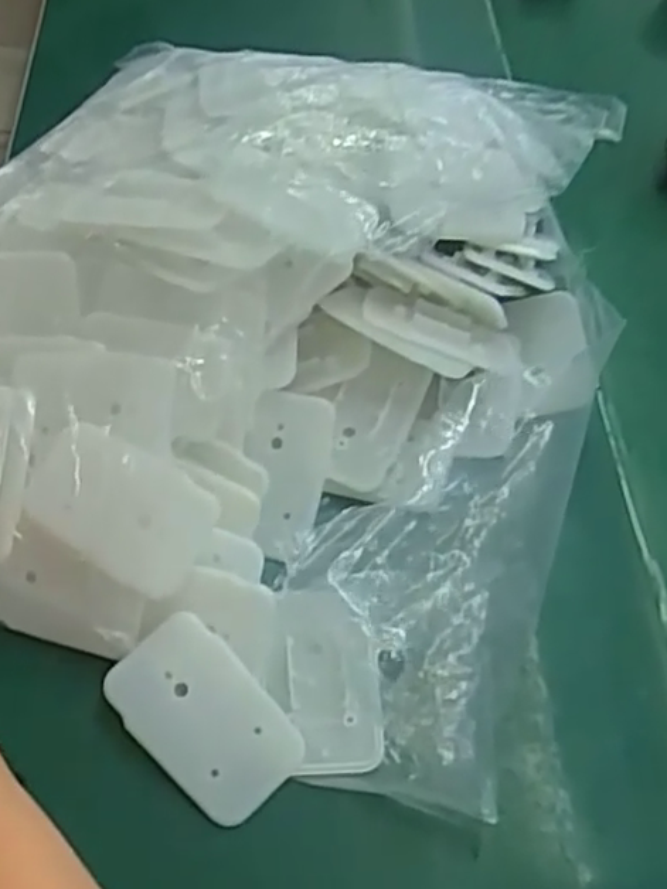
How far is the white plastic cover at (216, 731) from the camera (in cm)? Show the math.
Edge pixels: (137, 646), (271, 794)
Real size: about 7.1 cm
Size in pixels = sqrt((271 - 137)^2 + (794 - 646)^2) = 200 px
Focal length: about 900 px
Depth = focal length * real size / size in pixels = 900 * 7.1 / 200 = 31.9 cm
